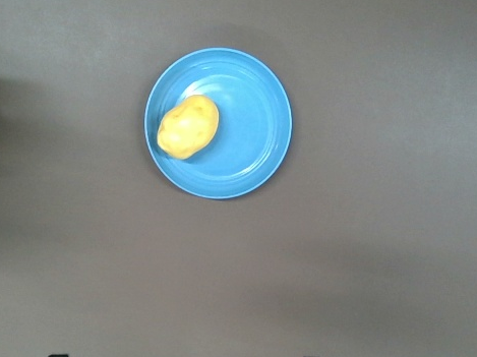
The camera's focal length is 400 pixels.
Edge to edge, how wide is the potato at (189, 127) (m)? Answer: about 0.063 meters
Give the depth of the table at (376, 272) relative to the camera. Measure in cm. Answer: about 59.5 centimeters
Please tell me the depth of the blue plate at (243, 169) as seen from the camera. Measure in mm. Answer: about 556 millimeters
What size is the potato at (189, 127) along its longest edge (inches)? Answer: about 3.5 inches
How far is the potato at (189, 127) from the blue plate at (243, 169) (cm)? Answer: about 10.1 centimeters
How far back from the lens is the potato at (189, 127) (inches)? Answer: about 19.8 inches
